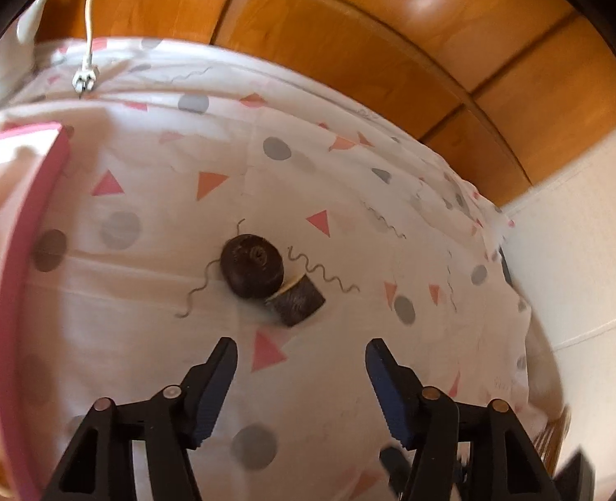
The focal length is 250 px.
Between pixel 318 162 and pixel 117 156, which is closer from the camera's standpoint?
pixel 117 156

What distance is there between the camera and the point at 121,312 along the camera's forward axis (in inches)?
4.55

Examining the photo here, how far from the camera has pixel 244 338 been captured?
0.488 ft

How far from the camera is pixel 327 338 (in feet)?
0.58

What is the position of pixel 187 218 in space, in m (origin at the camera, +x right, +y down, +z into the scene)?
(-0.085, -0.024, 0.164)

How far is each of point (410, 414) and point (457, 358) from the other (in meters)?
0.24

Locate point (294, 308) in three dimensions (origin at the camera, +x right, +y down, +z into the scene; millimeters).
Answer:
(-8, 34, 148)

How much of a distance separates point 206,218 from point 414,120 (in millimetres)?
385

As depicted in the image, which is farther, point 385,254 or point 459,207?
point 459,207

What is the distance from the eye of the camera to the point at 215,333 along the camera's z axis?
0.14 metres

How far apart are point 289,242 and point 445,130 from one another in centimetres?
38.9

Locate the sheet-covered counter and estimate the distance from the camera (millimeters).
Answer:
[344,194], 259 millimeters

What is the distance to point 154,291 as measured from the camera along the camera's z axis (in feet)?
0.43

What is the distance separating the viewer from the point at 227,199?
0.19m

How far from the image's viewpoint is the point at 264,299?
0.540ft

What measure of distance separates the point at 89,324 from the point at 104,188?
0.320ft

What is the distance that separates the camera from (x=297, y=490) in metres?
0.11

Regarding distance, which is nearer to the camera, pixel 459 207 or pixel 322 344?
pixel 322 344
